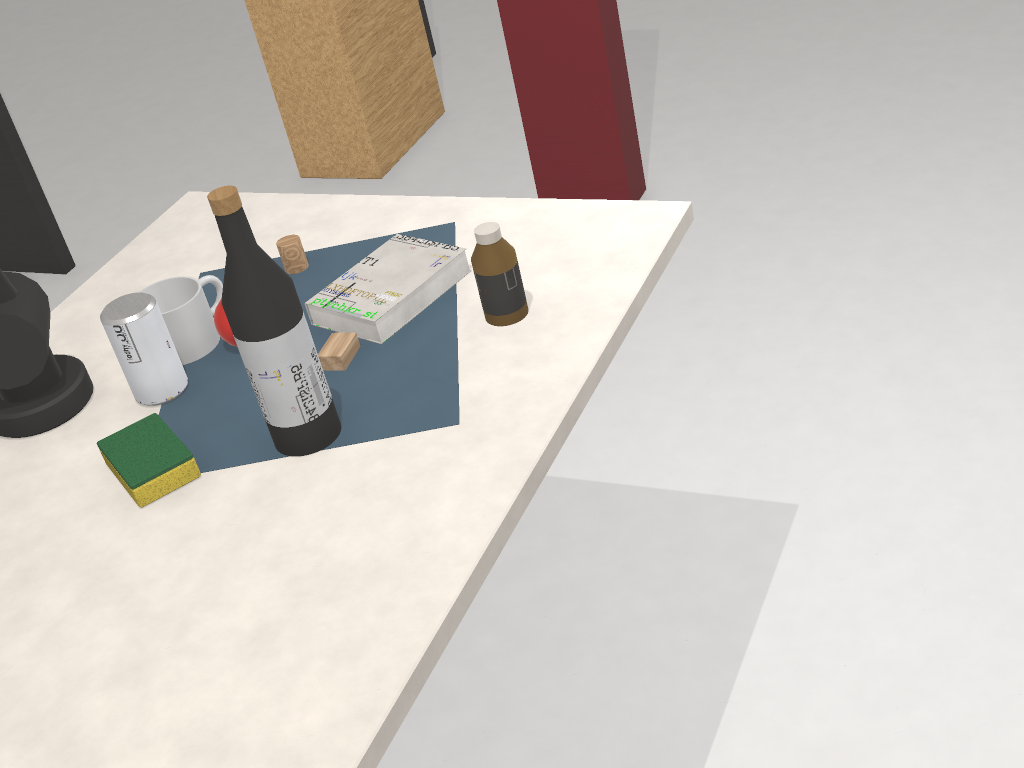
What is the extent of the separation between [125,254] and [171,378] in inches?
17.31

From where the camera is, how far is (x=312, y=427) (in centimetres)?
145.1

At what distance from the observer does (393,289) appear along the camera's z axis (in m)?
1.659

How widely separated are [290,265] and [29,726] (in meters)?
0.765

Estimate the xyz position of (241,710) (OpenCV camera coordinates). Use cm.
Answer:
(-23.4, 28.2, 117.6)

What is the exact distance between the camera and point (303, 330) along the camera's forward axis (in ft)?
4.621

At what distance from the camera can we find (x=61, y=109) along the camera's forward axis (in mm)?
5121

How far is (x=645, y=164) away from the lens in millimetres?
3790

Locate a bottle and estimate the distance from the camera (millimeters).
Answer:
(498, 277), 1565 millimeters

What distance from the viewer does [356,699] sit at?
116.0cm

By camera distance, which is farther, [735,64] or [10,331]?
[735,64]

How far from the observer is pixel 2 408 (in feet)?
5.274

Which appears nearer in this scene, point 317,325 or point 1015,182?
point 317,325

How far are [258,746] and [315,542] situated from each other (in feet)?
0.830

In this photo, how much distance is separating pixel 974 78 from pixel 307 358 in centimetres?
295.8

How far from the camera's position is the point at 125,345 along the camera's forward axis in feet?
5.114

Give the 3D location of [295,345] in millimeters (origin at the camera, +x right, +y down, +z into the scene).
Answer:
(-223, -40, 1401)

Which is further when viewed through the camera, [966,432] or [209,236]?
[966,432]
